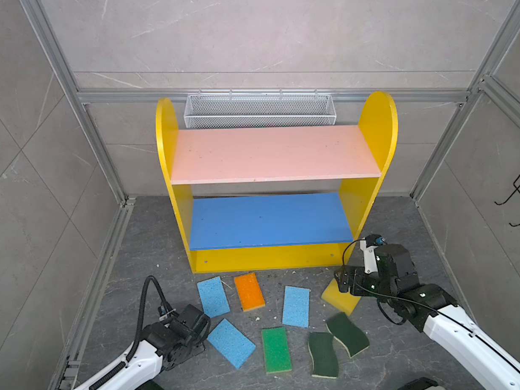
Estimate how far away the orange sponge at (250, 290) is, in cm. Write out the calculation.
Edges: (245, 274), (254, 307)
Real span ≈ 10.9 cm
Apparent span = sqrt((254 - 245)^2 + (307 - 274)^2) = 34 px
Focal length ≈ 310 px
Distance from the camera = focal length * real span / apparent span = 310 * 10.9 / 34 = 99.4 cm
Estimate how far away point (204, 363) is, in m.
0.833
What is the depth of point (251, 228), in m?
0.937
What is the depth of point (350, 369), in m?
0.824
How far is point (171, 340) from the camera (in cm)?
59.1
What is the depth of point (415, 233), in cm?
112.3
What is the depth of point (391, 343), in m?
0.869
